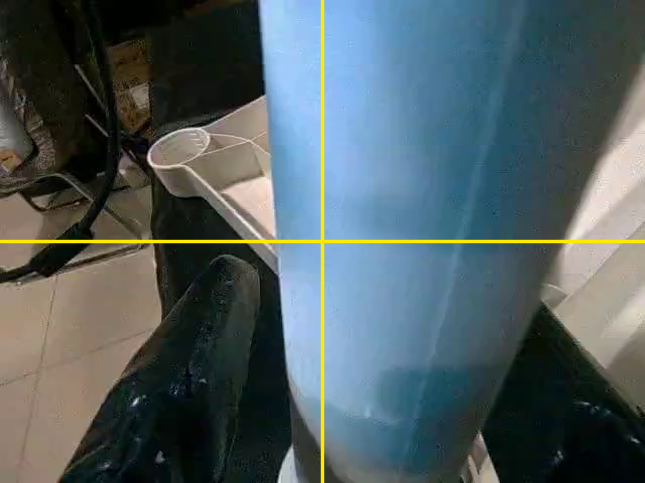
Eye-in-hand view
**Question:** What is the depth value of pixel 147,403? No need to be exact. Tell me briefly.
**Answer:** Around 0.06 m.

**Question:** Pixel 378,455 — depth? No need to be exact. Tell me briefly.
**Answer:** 0.07 m from the camera.

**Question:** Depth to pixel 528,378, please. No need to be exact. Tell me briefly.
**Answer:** 0.07 m from the camera.

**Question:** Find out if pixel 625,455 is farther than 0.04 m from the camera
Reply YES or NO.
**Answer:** YES

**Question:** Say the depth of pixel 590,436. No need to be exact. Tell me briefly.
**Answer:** Estimated at 0.06 m.

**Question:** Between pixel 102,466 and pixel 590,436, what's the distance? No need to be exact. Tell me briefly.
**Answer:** approx 0.07 m

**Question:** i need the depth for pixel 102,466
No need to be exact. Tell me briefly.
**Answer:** That's 0.05 m.

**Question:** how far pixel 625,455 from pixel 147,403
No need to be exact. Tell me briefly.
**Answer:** I'd say 0.07 m.

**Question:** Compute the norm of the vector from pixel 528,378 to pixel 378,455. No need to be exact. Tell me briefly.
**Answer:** About 0.03 m, straight-line.

